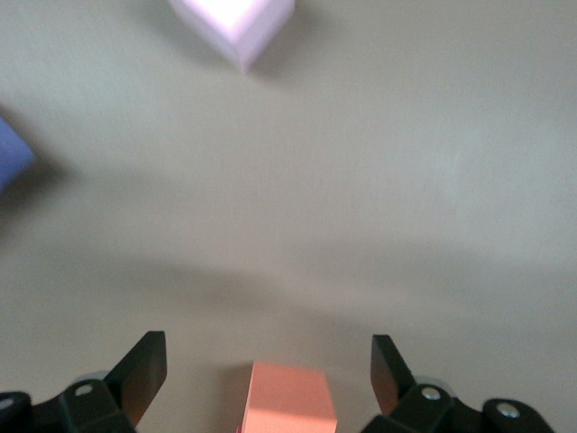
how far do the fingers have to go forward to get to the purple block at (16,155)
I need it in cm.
Approximately 8.3 cm

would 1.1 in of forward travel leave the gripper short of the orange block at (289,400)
Yes

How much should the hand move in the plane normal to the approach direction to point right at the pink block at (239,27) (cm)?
Left 1.9 cm, up 16.7 cm

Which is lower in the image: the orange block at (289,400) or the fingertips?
The orange block at (289,400)

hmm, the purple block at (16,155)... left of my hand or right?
Left

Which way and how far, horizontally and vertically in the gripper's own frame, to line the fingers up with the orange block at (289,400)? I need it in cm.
Right 0.9 cm, down 6.9 cm

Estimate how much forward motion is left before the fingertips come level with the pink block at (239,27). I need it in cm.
Approximately 4.6 cm

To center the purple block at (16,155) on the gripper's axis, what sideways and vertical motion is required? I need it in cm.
Left 17.9 cm, up 10.0 cm

